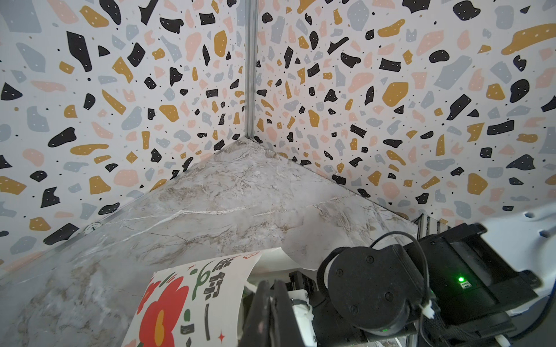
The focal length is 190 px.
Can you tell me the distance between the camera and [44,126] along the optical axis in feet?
1.197

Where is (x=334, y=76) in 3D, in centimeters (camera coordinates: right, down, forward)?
(19.1, -31.6, 61.1)

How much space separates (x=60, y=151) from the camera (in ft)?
1.308

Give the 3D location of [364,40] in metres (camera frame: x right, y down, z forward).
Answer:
(0.248, -0.368, 0.533)

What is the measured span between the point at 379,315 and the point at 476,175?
0.626 m

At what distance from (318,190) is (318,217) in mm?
114

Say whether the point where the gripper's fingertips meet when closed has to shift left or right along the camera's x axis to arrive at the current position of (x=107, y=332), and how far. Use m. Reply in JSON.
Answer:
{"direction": "left", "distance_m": 0.302}

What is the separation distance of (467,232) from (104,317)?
0.571 meters

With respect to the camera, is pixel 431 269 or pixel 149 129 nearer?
pixel 431 269

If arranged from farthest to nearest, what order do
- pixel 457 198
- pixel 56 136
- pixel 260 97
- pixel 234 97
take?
pixel 260 97 > pixel 234 97 > pixel 457 198 > pixel 56 136

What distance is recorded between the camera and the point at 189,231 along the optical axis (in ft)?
1.660

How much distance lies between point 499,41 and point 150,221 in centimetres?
89.7

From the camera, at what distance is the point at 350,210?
24.61 inches

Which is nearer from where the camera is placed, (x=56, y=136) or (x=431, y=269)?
(x=431, y=269)

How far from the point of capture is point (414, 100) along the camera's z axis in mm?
533

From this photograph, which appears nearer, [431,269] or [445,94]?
[431,269]

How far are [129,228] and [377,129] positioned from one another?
29.81 inches

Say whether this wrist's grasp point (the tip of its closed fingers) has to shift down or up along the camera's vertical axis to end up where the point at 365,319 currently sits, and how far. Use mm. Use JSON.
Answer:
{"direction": "down", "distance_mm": 46}

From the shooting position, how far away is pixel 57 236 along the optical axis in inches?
17.89

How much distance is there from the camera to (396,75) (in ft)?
1.739

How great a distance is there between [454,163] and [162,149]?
85.4cm

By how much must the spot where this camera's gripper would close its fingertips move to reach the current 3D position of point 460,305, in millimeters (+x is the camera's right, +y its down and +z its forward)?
(159, 45, 70)

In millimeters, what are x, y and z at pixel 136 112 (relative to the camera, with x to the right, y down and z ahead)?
(-347, -168, 486)

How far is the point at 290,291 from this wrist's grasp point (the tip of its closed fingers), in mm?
151

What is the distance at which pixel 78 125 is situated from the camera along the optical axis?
0.404 meters

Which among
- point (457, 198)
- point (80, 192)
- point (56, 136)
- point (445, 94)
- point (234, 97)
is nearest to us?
point (56, 136)

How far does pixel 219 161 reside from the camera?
0.719 metres
